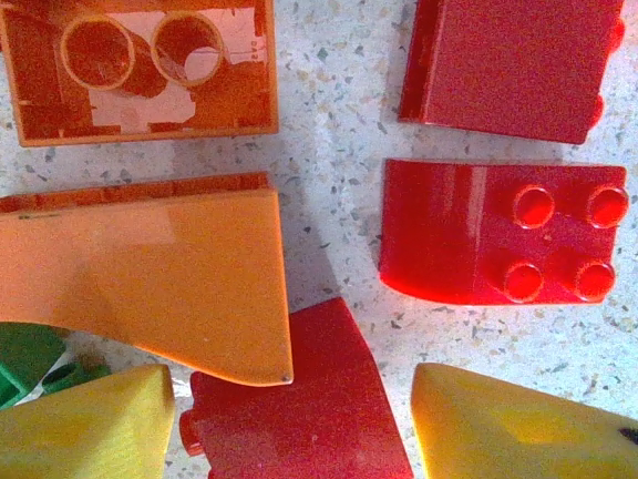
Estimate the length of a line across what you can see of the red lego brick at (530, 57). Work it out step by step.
True size ≈ 4.0 cm
Edge pixels: (412, 38), (602, 70)
Size in pixels = √((602 - 412)² + (70 - 38)²) = 193 px
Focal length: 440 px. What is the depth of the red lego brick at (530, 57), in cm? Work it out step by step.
Depth = focal length × true size / size in pixels = 440 × 4.0 / 193 = 9.1 cm
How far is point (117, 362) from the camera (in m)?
0.114
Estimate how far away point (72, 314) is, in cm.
7.8
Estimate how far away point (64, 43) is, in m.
0.075
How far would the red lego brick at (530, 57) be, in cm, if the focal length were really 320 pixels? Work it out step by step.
Depth = focal length × true size / size in pixels = 320 × 4.0 / 193 = 6.6 cm
